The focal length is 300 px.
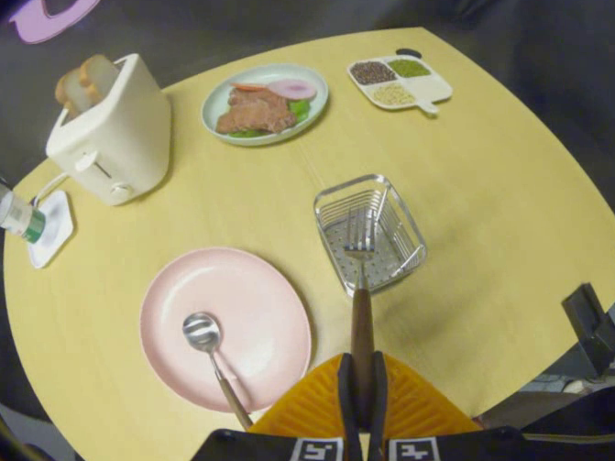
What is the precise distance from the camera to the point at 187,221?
15.10 inches

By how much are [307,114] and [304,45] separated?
289 millimetres

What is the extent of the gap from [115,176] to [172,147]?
127 millimetres

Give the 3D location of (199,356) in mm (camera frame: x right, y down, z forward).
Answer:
(-133, 164, 306)

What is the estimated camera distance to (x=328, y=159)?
16.02 inches

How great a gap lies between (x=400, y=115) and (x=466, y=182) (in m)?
0.168

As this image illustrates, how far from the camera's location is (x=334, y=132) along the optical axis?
426 millimetres

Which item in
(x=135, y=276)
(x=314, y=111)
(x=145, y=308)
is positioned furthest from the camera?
(x=314, y=111)

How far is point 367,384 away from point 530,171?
18.10 inches

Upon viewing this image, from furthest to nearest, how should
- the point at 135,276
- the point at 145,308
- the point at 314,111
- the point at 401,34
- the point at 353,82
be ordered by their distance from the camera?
1. the point at 401,34
2. the point at 353,82
3. the point at 314,111
4. the point at 135,276
5. the point at 145,308

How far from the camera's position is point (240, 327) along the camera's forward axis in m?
0.317

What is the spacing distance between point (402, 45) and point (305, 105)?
0.347 m

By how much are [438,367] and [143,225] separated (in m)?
0.435

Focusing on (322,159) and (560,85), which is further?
(560,85)

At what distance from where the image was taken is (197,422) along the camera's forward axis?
279 millimetres

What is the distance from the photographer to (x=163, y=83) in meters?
0.582

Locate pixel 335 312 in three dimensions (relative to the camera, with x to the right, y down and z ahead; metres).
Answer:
(0.029, 0.105, 0.322)

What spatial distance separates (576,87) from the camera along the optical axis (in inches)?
17.04

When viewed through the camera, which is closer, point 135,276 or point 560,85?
point 135,276

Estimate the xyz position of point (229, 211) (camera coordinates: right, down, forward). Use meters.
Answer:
(-0.103, -0.029, 0.384)

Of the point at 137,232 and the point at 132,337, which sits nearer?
the point at 132,337

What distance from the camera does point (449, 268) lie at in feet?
1.081

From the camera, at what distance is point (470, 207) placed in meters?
0.360
